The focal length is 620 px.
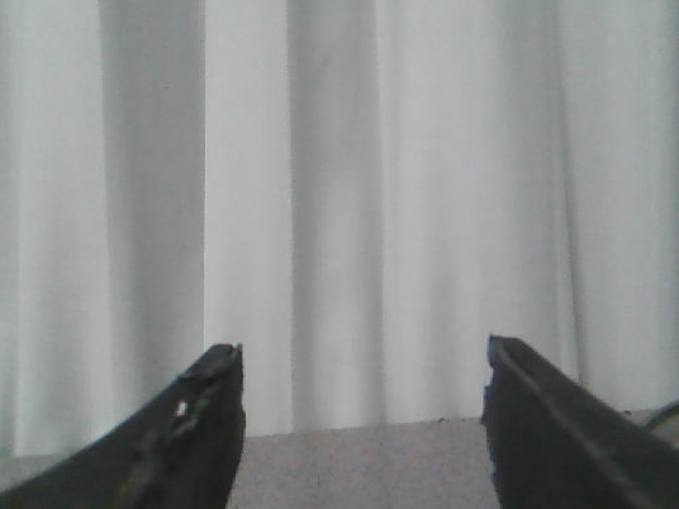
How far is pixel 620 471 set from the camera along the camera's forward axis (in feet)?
0.231

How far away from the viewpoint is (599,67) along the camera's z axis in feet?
1.956

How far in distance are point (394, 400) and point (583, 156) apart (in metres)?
0.313

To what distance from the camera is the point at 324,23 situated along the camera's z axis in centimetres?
58.5

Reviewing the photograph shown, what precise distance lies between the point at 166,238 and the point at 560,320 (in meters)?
0.403

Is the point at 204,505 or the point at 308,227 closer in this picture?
the point at 204,505

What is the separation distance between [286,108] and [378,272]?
18.5cm

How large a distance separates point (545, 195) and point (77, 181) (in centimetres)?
44.8

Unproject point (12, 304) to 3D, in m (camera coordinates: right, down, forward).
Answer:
(-0.325, 0.049, 0.639)

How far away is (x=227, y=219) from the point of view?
603 millimetres

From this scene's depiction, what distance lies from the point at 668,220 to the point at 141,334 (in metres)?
0.532

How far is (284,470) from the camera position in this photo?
57.3 cm

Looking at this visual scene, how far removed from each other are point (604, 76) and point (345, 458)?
0.440 m

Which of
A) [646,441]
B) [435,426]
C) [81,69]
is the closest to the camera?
[646,441]

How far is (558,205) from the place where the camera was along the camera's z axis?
62.1 cm

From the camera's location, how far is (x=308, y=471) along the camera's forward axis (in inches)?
22.34

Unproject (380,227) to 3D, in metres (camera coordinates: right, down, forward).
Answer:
(0.041, -0.027, 0.625)

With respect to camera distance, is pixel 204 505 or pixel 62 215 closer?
pixel 204 505

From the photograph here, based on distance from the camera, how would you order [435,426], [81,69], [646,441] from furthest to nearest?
[435,426], [81,69], [646,441]

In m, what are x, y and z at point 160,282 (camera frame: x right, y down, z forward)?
(-0.176, 0.028, 0.622)

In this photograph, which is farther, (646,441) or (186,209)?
(186,209)

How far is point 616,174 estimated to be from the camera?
2.004ft

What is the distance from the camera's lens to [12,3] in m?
0.589
